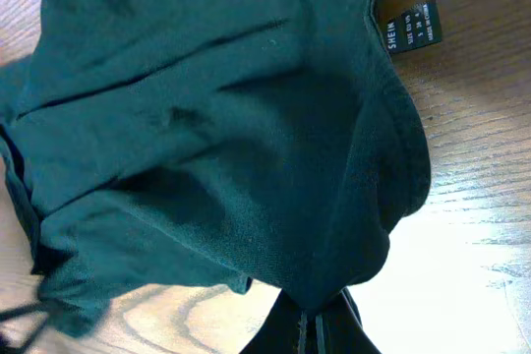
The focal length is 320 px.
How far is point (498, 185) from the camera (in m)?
0.161
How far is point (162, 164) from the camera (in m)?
0.257
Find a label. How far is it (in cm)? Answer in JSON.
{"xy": [411, 32], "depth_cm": 16.5}
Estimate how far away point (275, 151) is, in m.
0.203
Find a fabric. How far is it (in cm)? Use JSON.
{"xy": [212, 141], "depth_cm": 23.0}
